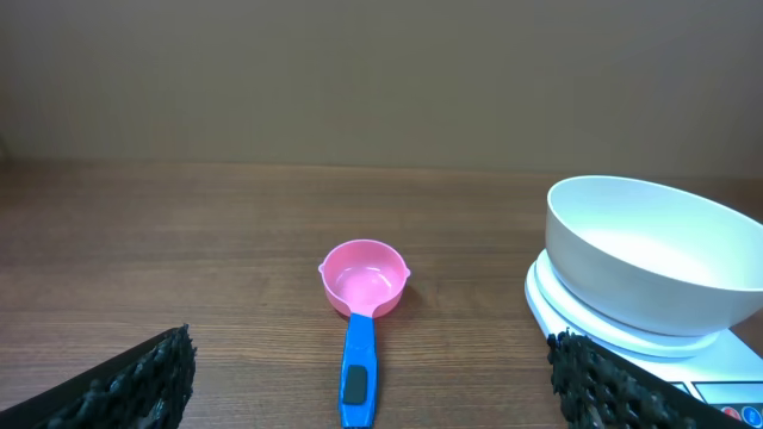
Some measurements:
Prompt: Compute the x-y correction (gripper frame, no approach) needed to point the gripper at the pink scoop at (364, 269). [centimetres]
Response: Left: 1.7 cm; down: 13.7 cm

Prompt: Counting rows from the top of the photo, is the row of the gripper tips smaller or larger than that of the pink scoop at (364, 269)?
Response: Larger

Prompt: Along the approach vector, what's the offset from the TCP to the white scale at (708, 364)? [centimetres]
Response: 13.5 cm

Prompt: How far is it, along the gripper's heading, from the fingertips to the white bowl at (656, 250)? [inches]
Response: 9.3 in

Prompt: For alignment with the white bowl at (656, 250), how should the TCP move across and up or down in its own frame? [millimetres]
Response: Right: 256 mm; down: 114 mm

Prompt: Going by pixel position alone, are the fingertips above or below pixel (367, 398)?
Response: Above

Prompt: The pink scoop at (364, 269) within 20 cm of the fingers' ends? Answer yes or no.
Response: No

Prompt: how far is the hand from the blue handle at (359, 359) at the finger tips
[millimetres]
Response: 192 mm

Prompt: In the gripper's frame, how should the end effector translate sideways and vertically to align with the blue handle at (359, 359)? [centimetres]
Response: Left: 1.6 cm; down: 14.0 cm

